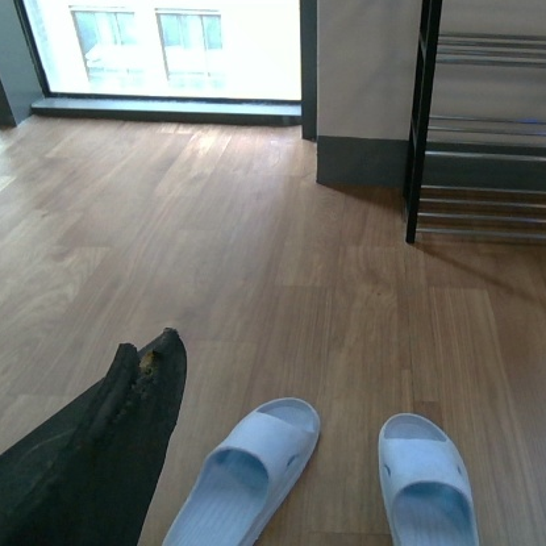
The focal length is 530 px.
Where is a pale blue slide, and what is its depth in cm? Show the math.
Position in the image: (249, 474)
Edge pixels: (207, 456), (281, 503)
Apparent size = sqrt((281 - 207)**2 + (503 - 456)**2) = 88 px
Actual size ~ 9.9 cm
Depth = focal length * actual size / apparent size = 530 * 9.9 / 88 = 59.6 cm
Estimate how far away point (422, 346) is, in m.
0.769
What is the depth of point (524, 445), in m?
0.642
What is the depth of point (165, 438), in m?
0.091
